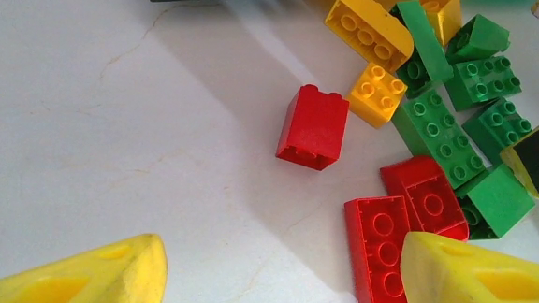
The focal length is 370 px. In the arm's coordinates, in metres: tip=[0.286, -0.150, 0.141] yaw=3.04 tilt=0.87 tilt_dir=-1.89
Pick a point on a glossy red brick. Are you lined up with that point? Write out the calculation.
Glossy red brick: at (311, 141)
Where the gripper would land if lowered straight down: (229, 261)
Error right in the image: about 0.040 m
Error up in the image: about 0.063 m
Image right, in the arm's axes = (cos(yaw), sin(yaw)) = (cos(3.04), sin(3.04)) = (-0.995, 0.101)
Image up, in the arm's axes = (-sin(yaw), cos(yaw)) = (-0.101, -0.995)
Move = error right * image right + error up * image up = 0.040 * (-0.995, 0.101) + 0.063 * (-0.101, -0.995) = (-0.046, -0.059) m
New position = tip + move = (0.286, -0.150) + (-0.046, -0.059) = (0.240, -0.209) m
Distance to move = sqrt((-0.046)^2 + (-0.059)^2) = 0.075 m
Lined up (within 0.02 m)? 0.075 >= 0.02, so no
